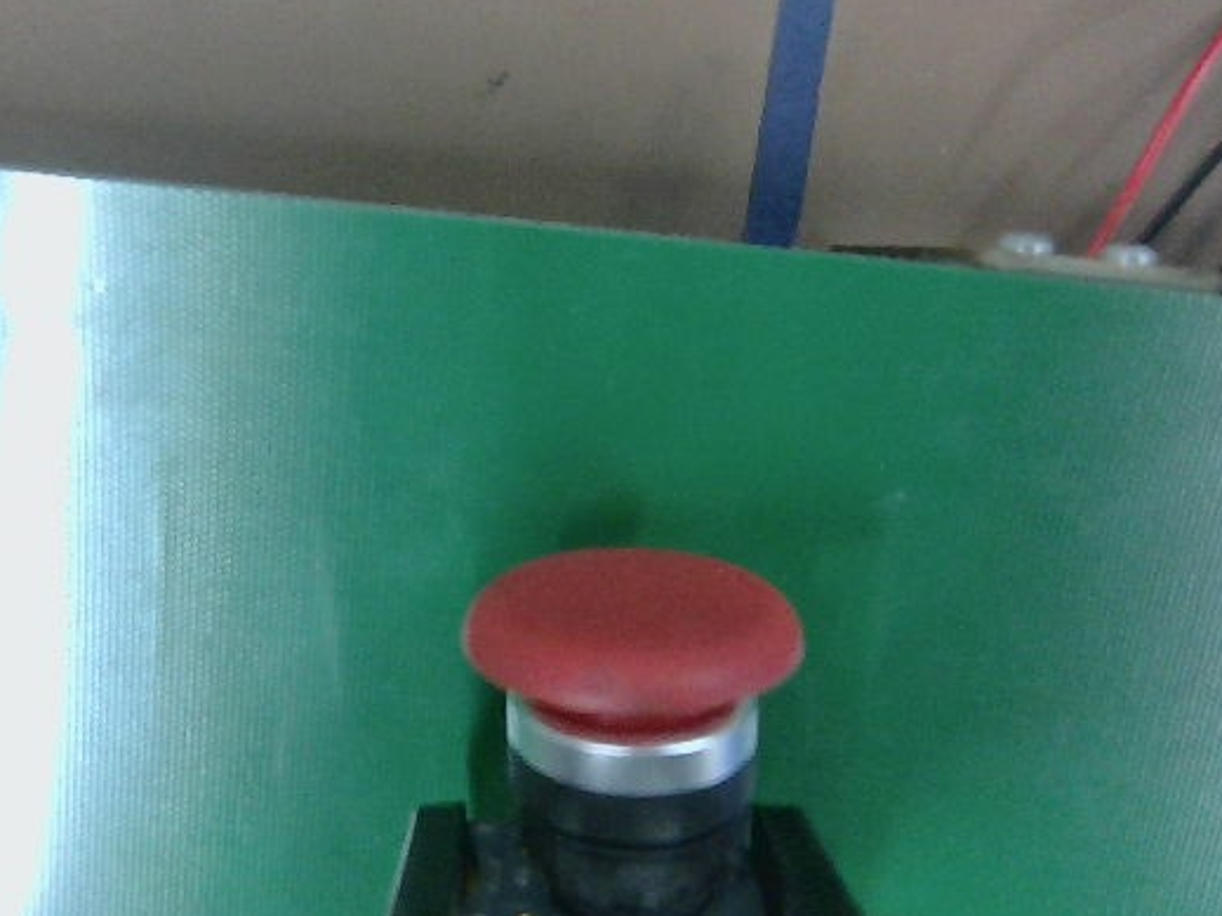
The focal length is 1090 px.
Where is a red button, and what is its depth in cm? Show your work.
Location: (629, 644)
Edges: (465, 645), (801, 645)
Size in pixels = 801 - 465 = 336 px
Physical size ≈ 4.1 cm
Depth = focal length · physical size / size in pixels = 1090 · 4.1 / 336 = 13.3 cm
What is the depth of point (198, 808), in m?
0.162
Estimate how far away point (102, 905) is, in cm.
16.5
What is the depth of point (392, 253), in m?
0.143
